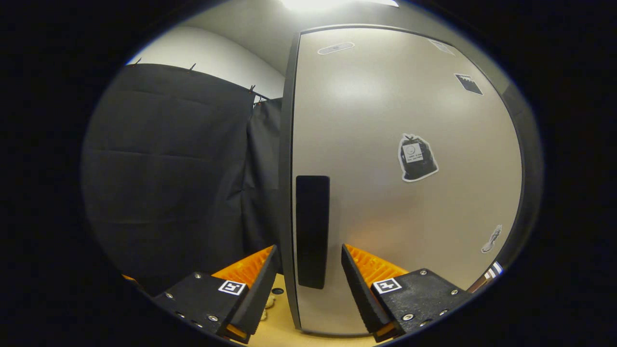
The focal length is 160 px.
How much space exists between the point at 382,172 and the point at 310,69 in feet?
0.638

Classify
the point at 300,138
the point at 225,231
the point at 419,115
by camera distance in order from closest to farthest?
the point at 419,115
the point at 300,138
the point at 225,231

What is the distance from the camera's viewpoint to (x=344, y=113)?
0.160 meters

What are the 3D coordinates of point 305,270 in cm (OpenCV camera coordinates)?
(-0.5, 11.8, 14.3)

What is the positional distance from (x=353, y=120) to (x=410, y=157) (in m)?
0.077

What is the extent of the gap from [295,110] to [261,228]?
0.841 metres

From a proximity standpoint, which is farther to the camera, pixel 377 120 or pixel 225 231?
pixel 225 231

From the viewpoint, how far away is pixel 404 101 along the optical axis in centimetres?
13.0

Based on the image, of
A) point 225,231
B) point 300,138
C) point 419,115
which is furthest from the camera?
point 225,231

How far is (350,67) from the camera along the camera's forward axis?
0.153m

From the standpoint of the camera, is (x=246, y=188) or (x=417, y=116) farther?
(x=246, y=188)

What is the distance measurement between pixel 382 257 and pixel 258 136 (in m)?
0.993

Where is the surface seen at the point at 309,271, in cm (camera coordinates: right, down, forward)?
(0.0, 11.8, 14.1)

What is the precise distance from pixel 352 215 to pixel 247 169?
2.907 ft

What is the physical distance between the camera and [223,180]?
0.808 meters

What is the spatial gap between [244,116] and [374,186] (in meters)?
1.094

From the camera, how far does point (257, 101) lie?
1.093 meters

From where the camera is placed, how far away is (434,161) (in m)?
0.121

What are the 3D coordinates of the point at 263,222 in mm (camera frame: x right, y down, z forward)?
(-272, 303, 849)

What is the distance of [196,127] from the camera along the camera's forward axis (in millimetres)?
624

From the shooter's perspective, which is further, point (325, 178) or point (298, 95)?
point (298, 95)

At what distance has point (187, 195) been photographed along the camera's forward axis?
0.591 m

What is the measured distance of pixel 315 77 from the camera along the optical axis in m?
0.174
